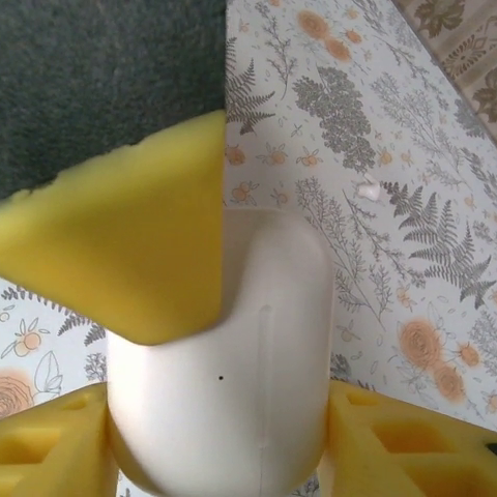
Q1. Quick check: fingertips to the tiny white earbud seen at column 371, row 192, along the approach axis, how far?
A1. Close to 317 mm.

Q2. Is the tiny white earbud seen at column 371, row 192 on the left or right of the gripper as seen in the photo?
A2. For the tiny white earbud seen at column 371, row 192, it's right.

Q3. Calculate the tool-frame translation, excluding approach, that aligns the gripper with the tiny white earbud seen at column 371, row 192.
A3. To center the tiny white earbud seen at column 371, row 192 on the tool axis, the gripper moves 161 mm right and 47 mm down.

